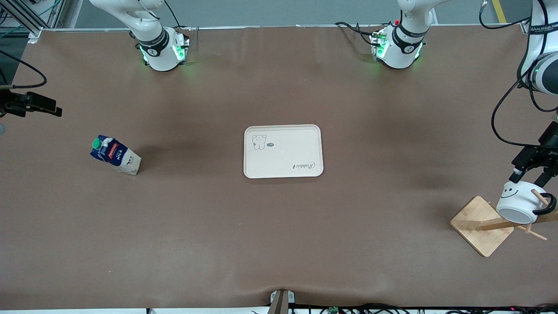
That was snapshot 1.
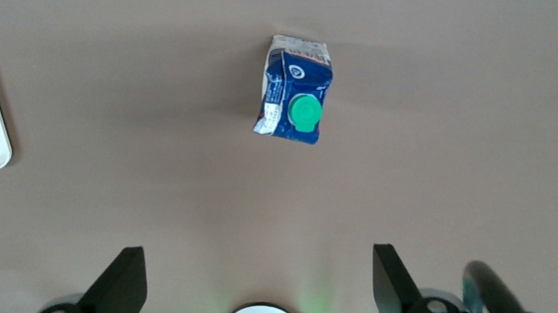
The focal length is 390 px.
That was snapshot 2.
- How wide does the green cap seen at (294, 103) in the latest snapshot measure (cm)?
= 3
